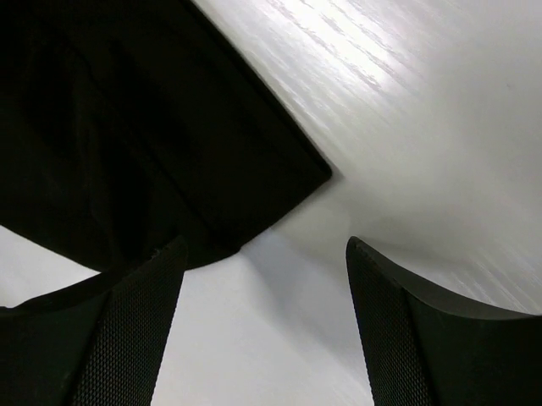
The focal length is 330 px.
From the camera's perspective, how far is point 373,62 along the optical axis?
12.5 cm

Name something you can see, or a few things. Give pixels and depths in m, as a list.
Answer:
- black clothing (128, 144): 0.184 m

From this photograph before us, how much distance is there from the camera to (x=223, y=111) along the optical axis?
156mm

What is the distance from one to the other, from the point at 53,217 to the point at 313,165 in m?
0.194

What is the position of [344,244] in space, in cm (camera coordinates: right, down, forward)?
(3.0, 2.0, 15.2)

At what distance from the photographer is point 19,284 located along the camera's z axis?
295mm

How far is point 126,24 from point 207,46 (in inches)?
1.86

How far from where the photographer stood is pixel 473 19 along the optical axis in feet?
0.358

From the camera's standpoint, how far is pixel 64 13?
0.175 metres

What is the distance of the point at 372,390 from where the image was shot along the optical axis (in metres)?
0.109

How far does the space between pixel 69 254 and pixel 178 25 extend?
0.180 meters

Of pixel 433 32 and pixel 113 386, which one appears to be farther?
pixel 433 32

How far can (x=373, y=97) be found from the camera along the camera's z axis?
129mm

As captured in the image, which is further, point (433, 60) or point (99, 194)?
point (99, 194)

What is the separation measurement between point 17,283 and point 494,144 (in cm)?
37.2

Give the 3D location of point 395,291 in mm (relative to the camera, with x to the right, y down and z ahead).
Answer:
(31, 24, 87)

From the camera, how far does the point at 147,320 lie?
0.347 feet
